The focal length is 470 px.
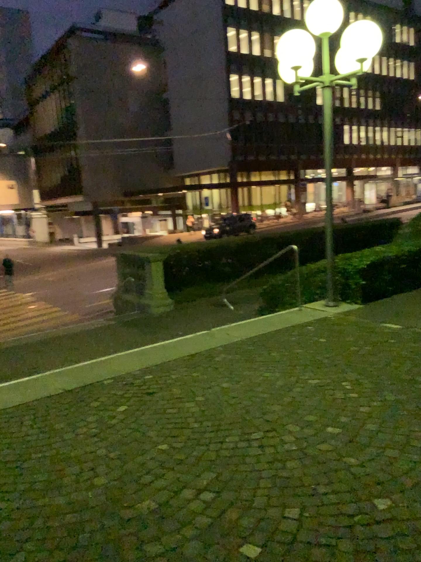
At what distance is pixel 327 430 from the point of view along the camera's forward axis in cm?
325

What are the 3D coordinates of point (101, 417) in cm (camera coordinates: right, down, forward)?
(-87, 114, 374)

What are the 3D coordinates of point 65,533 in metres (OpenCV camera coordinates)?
(-0.73, 1.31, 2.37)

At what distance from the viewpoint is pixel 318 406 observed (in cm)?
365

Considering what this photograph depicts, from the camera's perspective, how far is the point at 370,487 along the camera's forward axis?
8.47 ft

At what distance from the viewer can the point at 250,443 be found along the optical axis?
3.15m

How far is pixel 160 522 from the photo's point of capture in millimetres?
2400

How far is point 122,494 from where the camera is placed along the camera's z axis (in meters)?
2.67

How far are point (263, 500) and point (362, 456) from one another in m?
0.75

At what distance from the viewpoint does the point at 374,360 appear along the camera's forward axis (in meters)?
4.57

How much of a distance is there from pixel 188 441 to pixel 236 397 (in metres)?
0.81

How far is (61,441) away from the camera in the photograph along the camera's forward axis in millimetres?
3377

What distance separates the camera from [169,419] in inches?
142

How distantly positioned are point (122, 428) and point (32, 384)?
1524 millimetres

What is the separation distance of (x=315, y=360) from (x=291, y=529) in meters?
2.54

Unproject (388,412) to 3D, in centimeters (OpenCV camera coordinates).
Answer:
(132, 102, 346)
